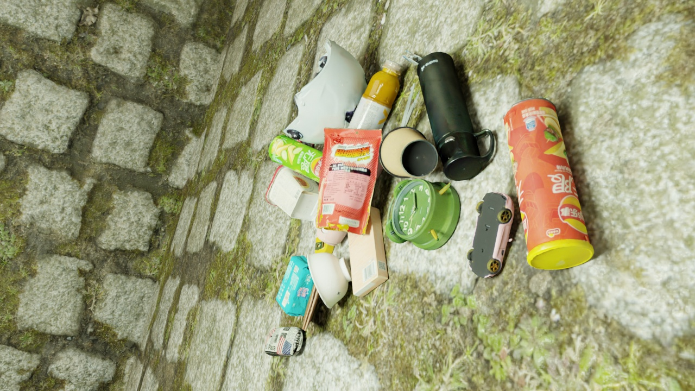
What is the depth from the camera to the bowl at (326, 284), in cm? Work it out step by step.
Opposite edges: (329, 253), (329, 308)
Actual size across the line of sight ≈ 11.0 cm
Apparent size = 308 − 253 = 55 px
Focal length ≈ 500 px
Distance from the camera = focal length × actual size ÷ apparent size = 500 × 11.0 ÷ 55 = 100.0 cm
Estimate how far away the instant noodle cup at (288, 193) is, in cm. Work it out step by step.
Opposite edges: (269, 183), (317, 208)
Actual size across the line of sight ≈ 13.3 cm
Apparent size = √((317 − 269)² + (208 − 183)²) = 54 px
Distance from the camera = focal length × actual size ÷ apparent size = 500 × 13.3 ÷ 54 = 123.1 cm
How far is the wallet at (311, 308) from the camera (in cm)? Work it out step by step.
Opposite edges: (316, 289), (304, 330)
Actual size across the line of sight ≈ 9.0 cm
Apparent size = √((316 − 304)² + (330 − 289)²) = 43 px
Distance from the camera = focal length × actual size ÷ apparent size = 500 × 9.0 ÷ 43 = 104.7 cm
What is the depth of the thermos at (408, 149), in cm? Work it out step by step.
Opposite edges: (379, 152), (437, 153)
Actual size across the line of sight ≈ 9.9 cm
Apparent size = √((437 − 379)² + (153 − 152)²) = 58 px
Distance from the camera = focal length × actual size ÷ apparent size = 500 × 9.9 ÷ 58 = 85.3 cm
